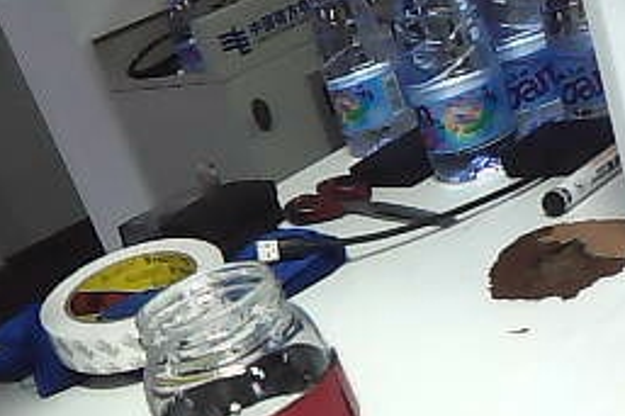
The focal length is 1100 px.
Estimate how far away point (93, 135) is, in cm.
235.7
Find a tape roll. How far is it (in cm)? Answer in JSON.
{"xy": [91, 344], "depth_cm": 63.5}
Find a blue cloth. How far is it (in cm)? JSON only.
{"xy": [15, 351], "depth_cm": 73.4}
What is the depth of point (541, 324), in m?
0.531
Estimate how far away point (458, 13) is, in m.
0.725
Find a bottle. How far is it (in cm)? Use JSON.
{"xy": [448, 69], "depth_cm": 73.4}
